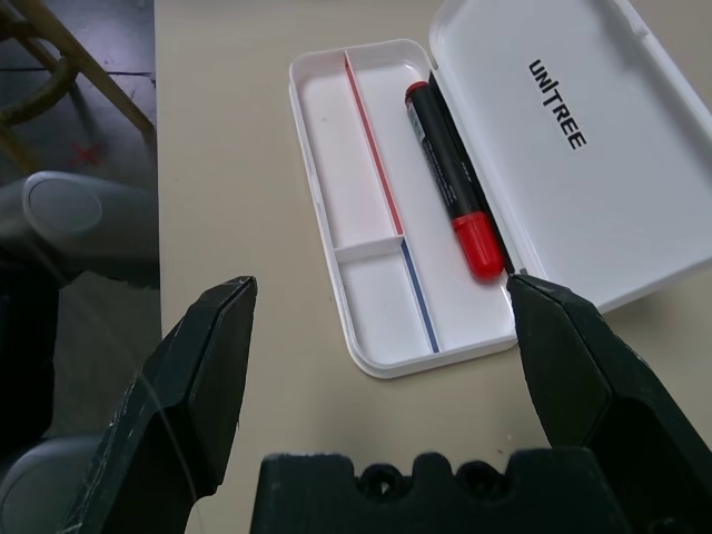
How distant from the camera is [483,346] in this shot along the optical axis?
0.199 m

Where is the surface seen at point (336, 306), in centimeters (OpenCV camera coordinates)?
(-0.6, 2.0, 21.8)

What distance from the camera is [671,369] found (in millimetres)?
203

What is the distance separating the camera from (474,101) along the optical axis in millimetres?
247

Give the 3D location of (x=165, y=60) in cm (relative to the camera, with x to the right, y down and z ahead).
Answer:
(-12.1, -13.6, 28.7)

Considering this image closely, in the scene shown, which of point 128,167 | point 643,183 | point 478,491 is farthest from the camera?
point 128,167

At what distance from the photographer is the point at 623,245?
0.567 feet

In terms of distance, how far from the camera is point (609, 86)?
0.181 meters

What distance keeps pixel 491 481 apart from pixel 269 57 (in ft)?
0.960

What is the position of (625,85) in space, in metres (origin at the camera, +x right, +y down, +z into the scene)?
(0.112, -0.073, 0.175)

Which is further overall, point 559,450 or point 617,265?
point 617,265

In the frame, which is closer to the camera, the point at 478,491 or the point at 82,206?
the point at 478,491

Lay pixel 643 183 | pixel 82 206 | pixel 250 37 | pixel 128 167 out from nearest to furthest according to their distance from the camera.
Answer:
pixel 643 183 → pixel 250 37 → pixel 82 206 → pixel 128 167

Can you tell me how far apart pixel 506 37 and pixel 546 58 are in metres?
0.032

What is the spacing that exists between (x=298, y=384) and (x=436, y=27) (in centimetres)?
22.4

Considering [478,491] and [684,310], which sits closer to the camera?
[478,491]

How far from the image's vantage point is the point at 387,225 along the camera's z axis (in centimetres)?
23.3

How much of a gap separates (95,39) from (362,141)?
58.44 inches

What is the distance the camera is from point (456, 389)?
0.661 ft

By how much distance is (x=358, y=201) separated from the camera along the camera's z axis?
0.238 meters

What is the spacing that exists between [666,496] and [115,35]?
167.7cm

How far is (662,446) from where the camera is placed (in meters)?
0.070

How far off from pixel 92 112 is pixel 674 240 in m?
1.444
